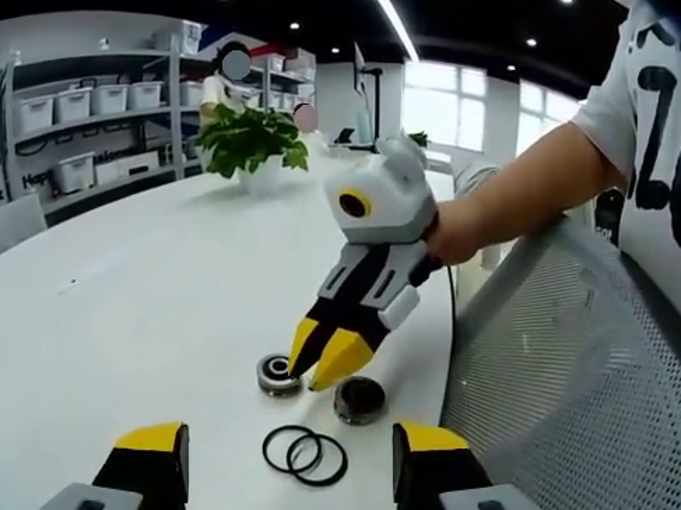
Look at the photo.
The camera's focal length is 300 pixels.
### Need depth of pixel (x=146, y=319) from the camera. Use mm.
310 mm

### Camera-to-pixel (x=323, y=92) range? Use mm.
4834 mm

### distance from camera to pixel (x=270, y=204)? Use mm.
796 mm

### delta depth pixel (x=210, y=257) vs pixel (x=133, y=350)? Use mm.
218 mm

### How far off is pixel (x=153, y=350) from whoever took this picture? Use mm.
263 mm

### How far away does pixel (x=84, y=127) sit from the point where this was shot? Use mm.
1480 mm

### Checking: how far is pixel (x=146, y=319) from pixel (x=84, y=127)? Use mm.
2330 mm

